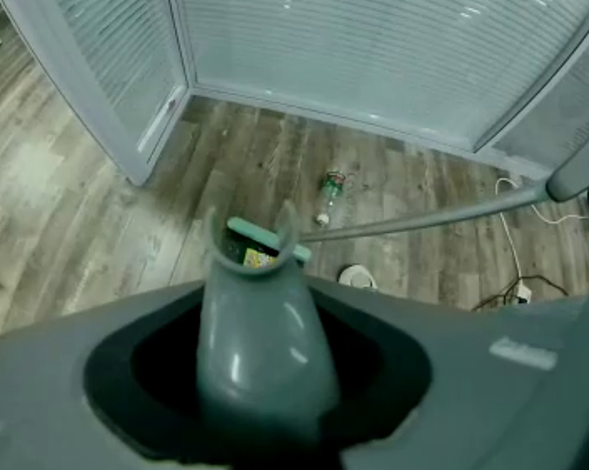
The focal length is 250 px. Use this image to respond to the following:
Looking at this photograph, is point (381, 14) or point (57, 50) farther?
point (381, 14)

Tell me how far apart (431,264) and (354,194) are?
347mm

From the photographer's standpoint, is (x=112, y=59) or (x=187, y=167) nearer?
(x=112, y=59)

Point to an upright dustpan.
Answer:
(256, 247)

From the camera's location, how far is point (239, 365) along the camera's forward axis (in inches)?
3.20

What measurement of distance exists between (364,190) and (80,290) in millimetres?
964

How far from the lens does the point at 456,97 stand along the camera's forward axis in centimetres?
75.2

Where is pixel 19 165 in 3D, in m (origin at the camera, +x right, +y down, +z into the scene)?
(-1.103, -0.195, 0.629)

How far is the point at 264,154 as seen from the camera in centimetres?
84.1

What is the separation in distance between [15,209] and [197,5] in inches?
39.24

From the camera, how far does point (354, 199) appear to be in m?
0.855

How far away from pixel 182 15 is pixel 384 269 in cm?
102.7

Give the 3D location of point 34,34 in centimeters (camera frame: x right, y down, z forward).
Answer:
(-40.6, -28.9, 17.5)

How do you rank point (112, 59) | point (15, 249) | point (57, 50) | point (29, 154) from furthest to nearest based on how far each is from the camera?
point (29, 154) → point (15, 249) → point (112, 59) → point (57, 50)

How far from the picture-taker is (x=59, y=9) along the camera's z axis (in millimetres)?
182

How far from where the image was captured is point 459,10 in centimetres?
45.9

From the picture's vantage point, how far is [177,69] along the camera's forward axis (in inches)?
27.83

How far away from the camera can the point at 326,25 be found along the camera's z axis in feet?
1.856
